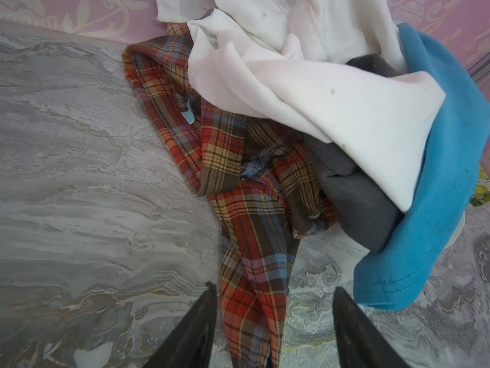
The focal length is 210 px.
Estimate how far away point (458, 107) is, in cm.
17.6
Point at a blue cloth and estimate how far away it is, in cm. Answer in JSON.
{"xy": [392, 274], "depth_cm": 16.3}
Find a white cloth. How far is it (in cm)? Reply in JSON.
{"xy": [366, 111], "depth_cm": 11.4}
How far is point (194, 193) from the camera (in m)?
0.218
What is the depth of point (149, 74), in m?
0.254
